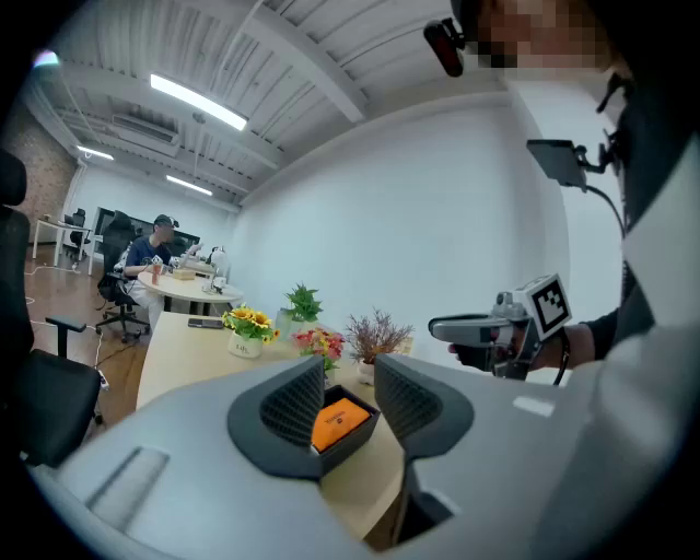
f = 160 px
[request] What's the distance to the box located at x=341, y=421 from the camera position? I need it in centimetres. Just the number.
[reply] 27
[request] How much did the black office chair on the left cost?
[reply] The photo can't tell me that.
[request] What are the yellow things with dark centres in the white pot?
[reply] Sunflowers, possibly artificial
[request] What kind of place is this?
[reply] An office-like room with desks
